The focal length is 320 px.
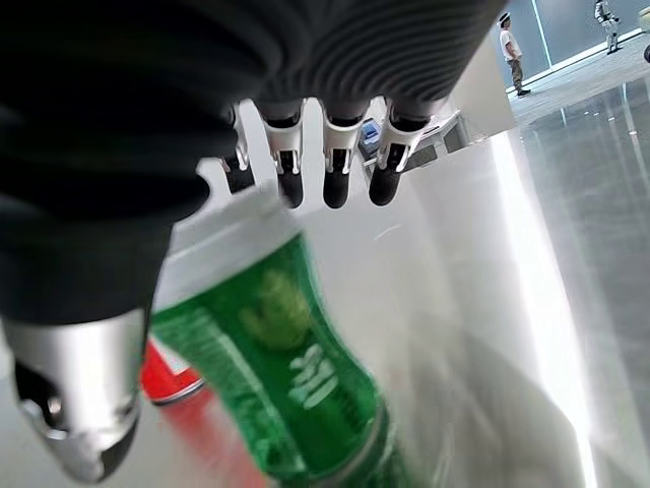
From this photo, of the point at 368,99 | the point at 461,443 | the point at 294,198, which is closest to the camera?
the point at 368,99

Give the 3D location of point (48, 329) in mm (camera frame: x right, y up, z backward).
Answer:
(-43, -11, -52)

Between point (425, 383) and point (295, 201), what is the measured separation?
0.111 m

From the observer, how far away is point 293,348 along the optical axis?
0.098 meters

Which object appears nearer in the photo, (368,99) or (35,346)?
(35,346)

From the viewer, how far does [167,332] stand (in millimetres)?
98

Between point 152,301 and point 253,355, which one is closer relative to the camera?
point 152,301

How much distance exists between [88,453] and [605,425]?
16.1 cm

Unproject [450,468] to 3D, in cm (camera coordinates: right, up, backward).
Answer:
(5.3, -7.8, -12.0)

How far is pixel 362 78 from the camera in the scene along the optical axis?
7.1cm

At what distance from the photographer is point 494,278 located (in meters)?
0.216

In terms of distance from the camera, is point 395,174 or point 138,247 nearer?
point 138,247

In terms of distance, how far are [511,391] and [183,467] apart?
0.573 feet

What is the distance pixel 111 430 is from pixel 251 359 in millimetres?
40

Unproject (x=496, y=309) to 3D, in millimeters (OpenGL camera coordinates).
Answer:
(110, -29, -189)

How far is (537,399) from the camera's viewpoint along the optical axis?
133 millimetres

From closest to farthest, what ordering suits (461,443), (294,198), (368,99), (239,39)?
(239,39) < (368,99) < (461,443) < (294,198)

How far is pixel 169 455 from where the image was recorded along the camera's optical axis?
0.192 metres

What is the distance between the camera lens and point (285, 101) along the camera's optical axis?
7.4 cm

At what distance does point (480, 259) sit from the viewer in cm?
23.9

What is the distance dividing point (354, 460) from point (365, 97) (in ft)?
0.328

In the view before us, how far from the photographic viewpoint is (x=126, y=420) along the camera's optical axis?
2.54 inches

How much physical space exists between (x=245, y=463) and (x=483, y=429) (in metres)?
0.119
